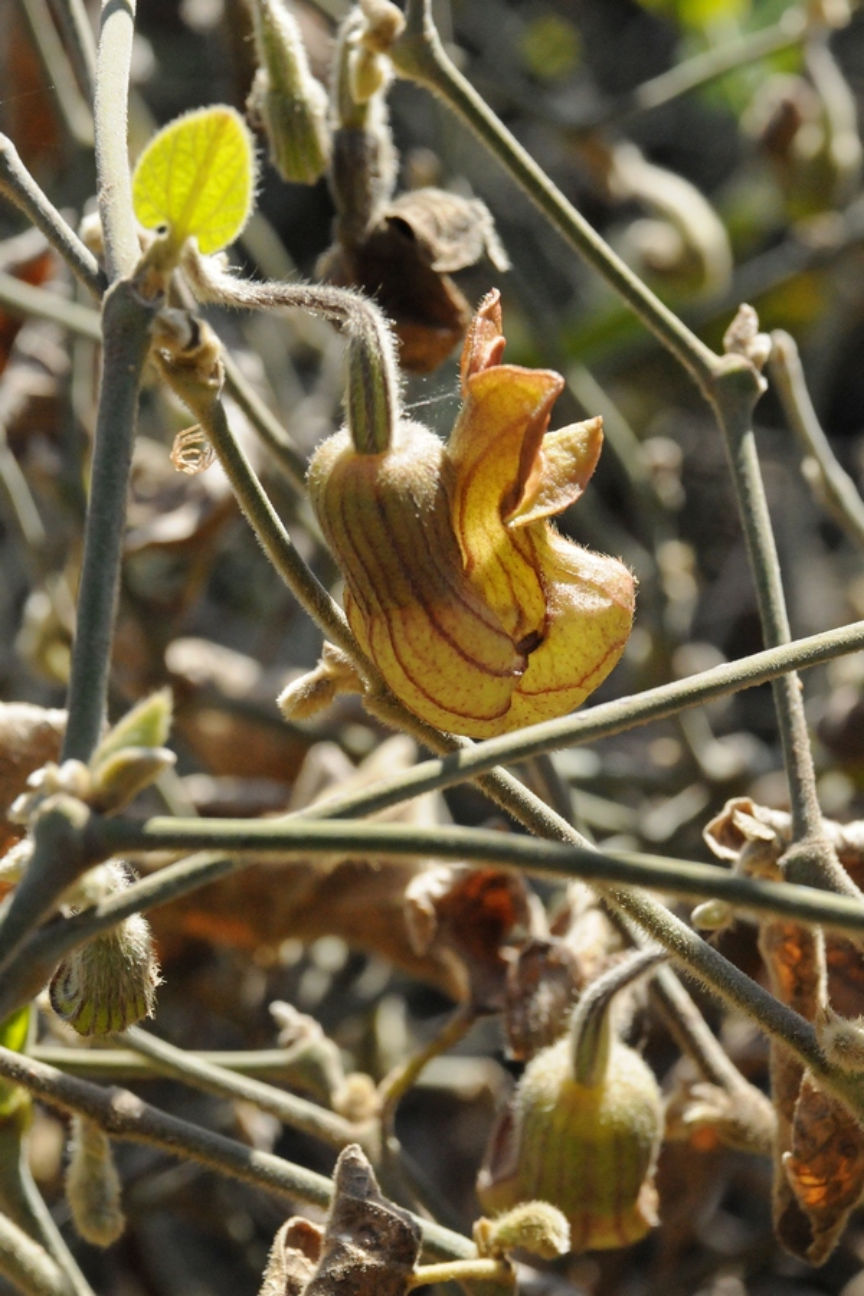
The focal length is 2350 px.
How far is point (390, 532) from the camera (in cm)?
18.8
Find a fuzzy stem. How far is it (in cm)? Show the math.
Position in the image: (107, 513)
Edges: (81, 759), (128, 284)
Apparent size = √((128 − 81)² + (759 − 284)²) = 477 px
True size ≈ 3.3 cm
Distance = focal length × true size / apparent size = 2350 × 3.3 / 477 = 16.3 cm
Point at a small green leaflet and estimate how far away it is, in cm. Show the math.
Position in the image: (198, 179)
Edges: (176, 245), (221, 104)
Apparent size = √((221 − 176)² + (245 − 104)²) = 148 px
True size ≈ 1.1 cm
Distance = focal length × true size / apparent size = 2350 × 1.1 / 148 = 17.5 cm
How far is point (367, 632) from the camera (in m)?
0.19
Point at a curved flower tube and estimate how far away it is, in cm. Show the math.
Position in the image: (478, 552)
Edges: (487, 297), (504, 729)
Apparent size = √((504 − 487)² + (729 − 297)²) = 432 px
True size ≈ 3.5 cm
Distance = focal length × true size / apparent size = 2350 × 3.5 / 432 = 19.0 cm
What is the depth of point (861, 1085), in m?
0.19
